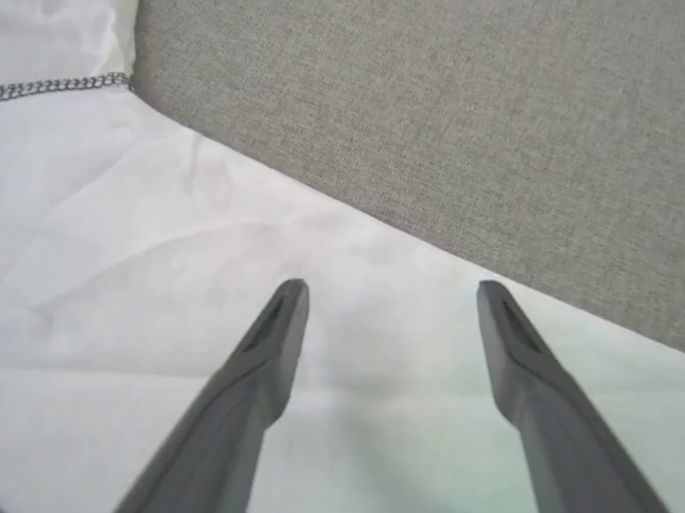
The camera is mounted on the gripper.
**Determine whether pixel (36,126) is positioned at a distance of less than 300mm from the camera. (yes/no)**
yes

**What's the depth to pixel (570,308)?**
123mm

**What's the camera's distance to pixel (277,127)?**
151mm

**Tell me the distance from the viewpoint to pixel (527,369).**
76mm

**What depth would a depth sensor at the camera report for pixel (71,249)?**
144mm

**Say how far pixel (277,127) is from pixel (36,126).**
81mm

**Kindly provide the distance between pixel (570,308) and pixel (510,240).**
27mm

**How far away from the viewer does pixel (510,240) sit?**
132mm

